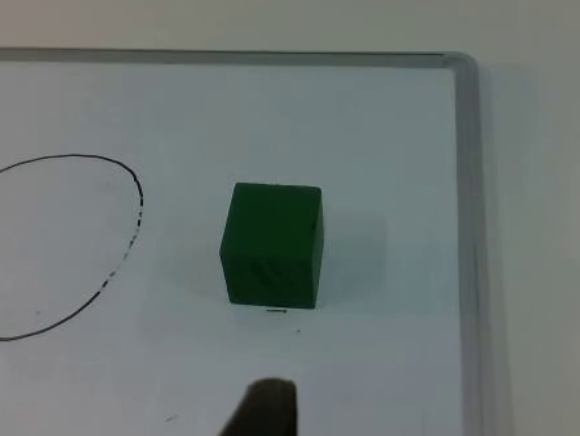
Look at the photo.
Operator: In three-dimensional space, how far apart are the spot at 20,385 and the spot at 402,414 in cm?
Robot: 20.1 cm
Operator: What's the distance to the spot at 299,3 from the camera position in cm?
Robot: 64.1 cm
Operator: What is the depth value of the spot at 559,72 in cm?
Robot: 56.0 cm
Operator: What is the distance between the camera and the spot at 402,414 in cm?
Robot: 39.9 cm
